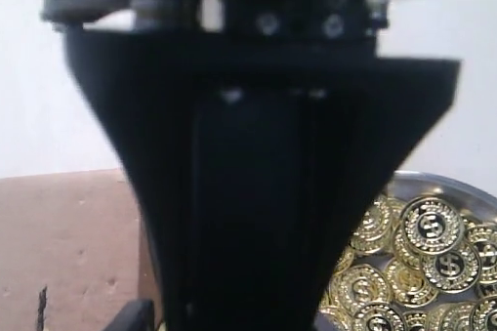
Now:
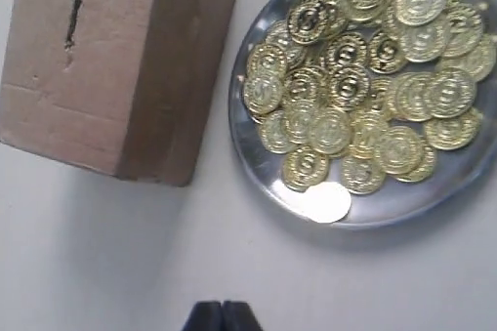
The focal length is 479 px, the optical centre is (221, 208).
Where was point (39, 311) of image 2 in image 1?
out of view
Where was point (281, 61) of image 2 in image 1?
hidden
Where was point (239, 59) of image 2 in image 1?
hidden
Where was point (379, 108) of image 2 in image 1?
out of view
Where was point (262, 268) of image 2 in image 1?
out of view
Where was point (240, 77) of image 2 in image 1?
out of view
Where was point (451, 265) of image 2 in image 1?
out of view
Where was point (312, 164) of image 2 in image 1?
out of view
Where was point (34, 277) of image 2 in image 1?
out of view
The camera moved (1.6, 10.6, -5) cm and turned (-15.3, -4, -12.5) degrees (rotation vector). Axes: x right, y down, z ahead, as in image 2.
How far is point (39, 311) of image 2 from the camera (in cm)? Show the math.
Same point in image 1: out of view, so can't triangulate
Estimated depth ≈ 51.0 cm
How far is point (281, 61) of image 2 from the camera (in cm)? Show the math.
Same point in image 1: hidden, so can't triangulate
Estimated depth ≈ 37.6 cm
